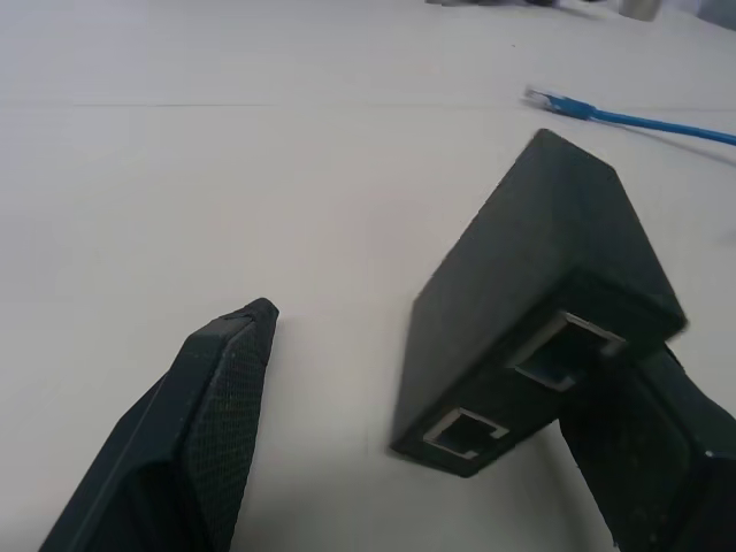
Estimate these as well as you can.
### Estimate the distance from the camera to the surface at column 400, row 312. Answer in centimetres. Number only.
11.9

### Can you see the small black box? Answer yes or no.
Yes

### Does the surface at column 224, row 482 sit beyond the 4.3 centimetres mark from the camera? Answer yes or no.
Yes

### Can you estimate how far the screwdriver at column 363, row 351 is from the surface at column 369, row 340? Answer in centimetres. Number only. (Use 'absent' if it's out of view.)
absent

